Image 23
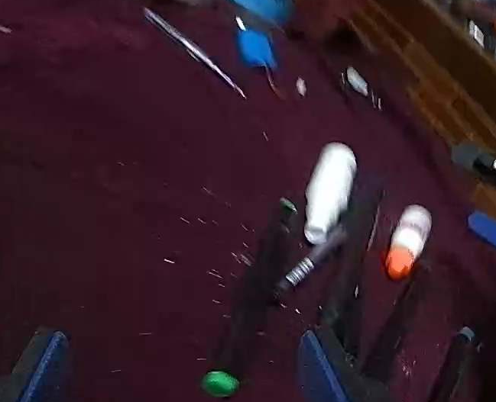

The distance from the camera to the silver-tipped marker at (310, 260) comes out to 29.1 cm.
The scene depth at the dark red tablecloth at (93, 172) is 26.4 cm.
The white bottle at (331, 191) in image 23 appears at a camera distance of 32.9 cm.
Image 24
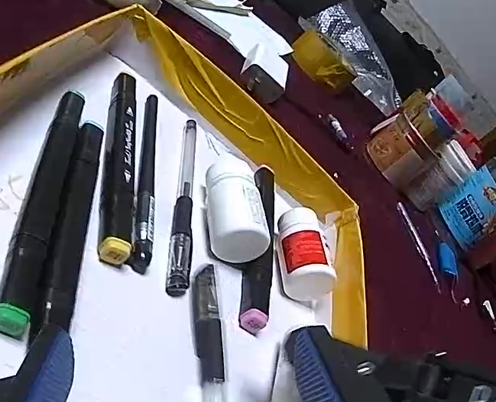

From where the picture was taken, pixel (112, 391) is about 16.5 cm away.
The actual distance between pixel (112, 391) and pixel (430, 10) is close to 193.8 cm.
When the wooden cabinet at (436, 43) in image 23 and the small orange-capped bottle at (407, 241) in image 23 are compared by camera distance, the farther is the wooden cabinet.
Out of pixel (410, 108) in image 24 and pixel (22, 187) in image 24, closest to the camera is pixel (22, 187) in image 24.
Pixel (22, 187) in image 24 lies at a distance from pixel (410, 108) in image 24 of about 55.1 cm.
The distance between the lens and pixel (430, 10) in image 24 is 171.1 cm.
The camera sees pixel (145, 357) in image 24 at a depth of 18.6 cm.
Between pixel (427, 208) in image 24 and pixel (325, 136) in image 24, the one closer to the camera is pixel (325, 136) in image 24.
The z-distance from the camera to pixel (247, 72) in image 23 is 44.4 cm.
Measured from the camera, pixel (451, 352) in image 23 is 31.8 cm away.
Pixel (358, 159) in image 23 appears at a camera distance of 43.8 cm.
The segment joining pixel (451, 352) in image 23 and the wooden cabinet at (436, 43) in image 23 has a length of 99.6 cm.
